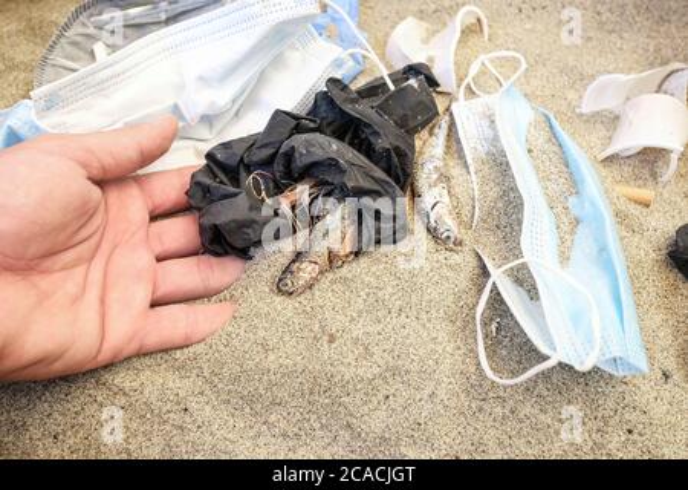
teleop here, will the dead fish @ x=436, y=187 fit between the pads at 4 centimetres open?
Yes.
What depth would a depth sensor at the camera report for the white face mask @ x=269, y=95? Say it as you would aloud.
Fifty-three centimetres.
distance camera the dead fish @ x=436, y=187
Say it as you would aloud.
Fifty centimetres.
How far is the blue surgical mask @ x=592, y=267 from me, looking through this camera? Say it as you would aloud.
Forty-seven centimetres.
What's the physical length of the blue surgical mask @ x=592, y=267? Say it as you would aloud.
Sixteen centimetres.
